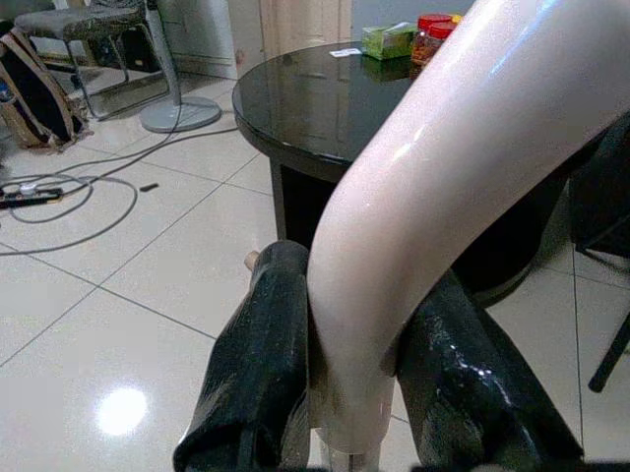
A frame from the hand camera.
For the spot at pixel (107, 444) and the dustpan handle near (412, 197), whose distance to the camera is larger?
the spot at pixel (107, 444)

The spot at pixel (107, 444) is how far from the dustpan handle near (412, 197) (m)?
around 0.823 m

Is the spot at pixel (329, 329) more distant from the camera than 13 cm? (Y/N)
N

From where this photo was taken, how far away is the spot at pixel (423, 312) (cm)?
around 6.6 cm

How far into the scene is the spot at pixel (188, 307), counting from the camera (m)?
around 0.910 m

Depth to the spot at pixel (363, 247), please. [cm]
around 6.1 cm

